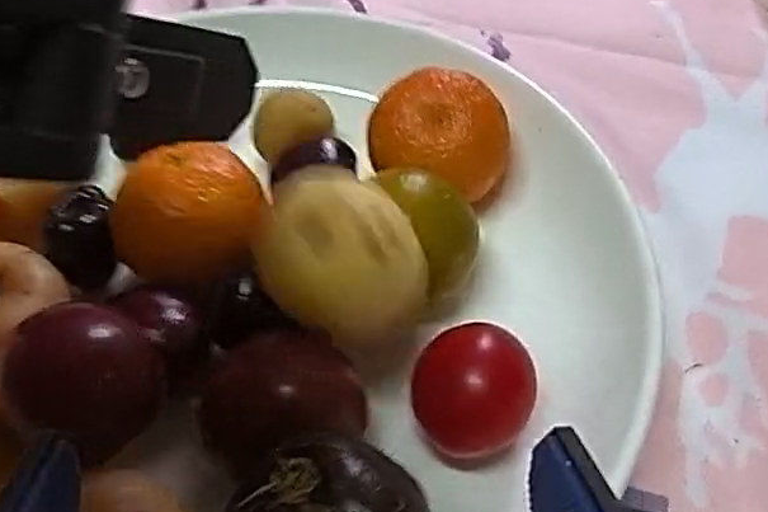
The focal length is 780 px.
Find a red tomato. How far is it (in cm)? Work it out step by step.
Pixel: (471, 377)
Edge pixels: (438, 335), (509, 443)
Size in the image = √((509 - 438)² + (443 - 335)²) = 129 px
True size ≈ 3.2 cm
Depth = focal length · true size / size in the image = 780 · 3.2 / 129 = 19.3 cm
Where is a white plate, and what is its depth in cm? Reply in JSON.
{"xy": [562, 275], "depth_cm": 21.8}
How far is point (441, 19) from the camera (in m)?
0.34
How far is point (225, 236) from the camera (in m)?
0.22
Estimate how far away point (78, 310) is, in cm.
17.3
